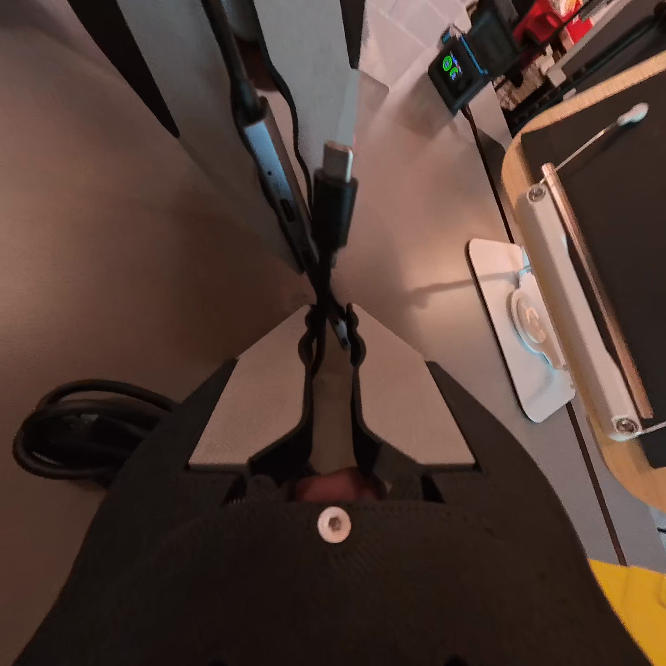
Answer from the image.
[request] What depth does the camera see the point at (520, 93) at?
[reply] Around 2.869 m.
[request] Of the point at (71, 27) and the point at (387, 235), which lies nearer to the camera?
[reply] The point at (71, 27).
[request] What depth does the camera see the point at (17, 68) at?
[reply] Around 0.137 m.
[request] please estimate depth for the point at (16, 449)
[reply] Around 0.095 m.
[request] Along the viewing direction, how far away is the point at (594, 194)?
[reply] Around 0.227 m.
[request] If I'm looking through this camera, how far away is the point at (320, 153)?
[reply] Around 0.096 m.
